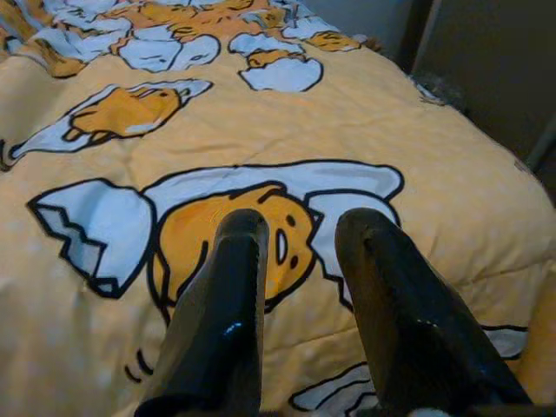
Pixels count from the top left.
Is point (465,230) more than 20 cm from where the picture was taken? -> Yes
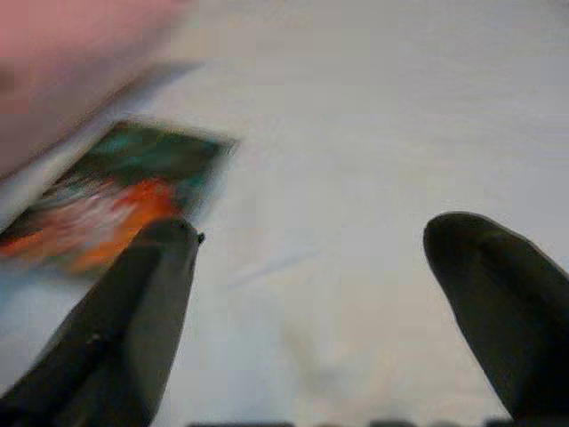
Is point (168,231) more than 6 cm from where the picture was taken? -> Yes
